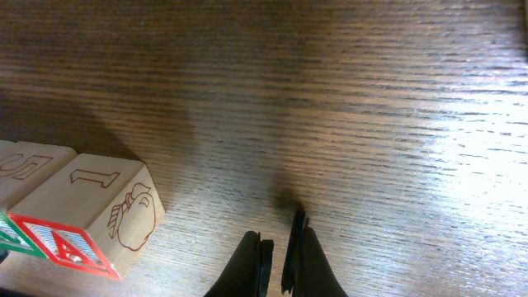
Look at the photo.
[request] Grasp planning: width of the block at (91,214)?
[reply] 4.6cm.
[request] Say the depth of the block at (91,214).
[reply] 8.0cm.
